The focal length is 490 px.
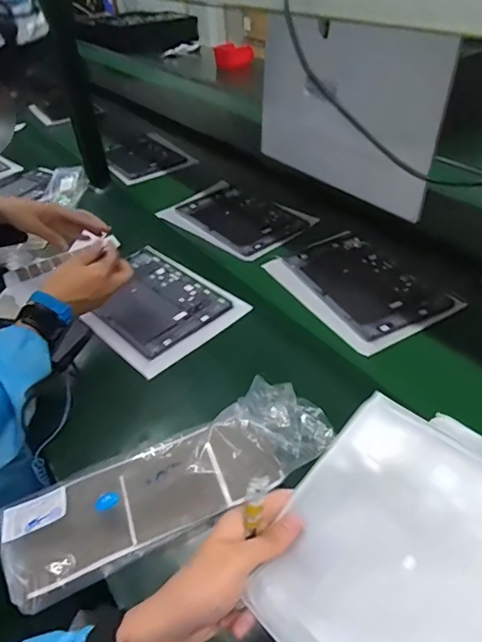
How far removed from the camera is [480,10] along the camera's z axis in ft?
2.157

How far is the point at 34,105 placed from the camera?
1.514m

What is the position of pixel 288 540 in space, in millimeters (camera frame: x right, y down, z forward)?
(35, 161, 362)

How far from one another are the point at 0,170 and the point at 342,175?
0.957 meters

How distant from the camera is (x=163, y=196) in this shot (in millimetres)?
1202

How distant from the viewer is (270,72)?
93.5 cm

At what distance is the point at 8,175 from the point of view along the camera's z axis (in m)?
1.327

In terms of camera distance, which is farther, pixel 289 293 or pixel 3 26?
pixel 289 293

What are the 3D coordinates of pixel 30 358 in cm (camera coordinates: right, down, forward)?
(-26.5, 4.7, 62.1)

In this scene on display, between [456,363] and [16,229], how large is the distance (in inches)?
31.29

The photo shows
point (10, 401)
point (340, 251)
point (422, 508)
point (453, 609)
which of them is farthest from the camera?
point (340, 251)

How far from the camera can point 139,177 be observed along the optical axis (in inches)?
47.11

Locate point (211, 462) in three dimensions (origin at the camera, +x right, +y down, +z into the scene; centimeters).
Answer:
(-3.3, 15.5, 54.2)

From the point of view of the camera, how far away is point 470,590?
1.046ft

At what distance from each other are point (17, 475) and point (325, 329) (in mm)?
523

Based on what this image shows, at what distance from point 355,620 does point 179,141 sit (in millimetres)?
1602

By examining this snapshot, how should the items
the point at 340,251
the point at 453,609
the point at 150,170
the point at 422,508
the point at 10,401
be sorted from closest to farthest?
1. the point at 453,609
2. the point at 422,508
3. the point at 10,401
4. the point at 340,251
5. the point at 150,170

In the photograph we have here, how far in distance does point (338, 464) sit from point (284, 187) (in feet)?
3.809

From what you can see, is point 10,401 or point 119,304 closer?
point 10,401

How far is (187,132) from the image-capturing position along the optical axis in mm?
1680

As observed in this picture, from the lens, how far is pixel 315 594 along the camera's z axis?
338 millimetres

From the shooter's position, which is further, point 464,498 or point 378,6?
point 378,6

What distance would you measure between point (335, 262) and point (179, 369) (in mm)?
350
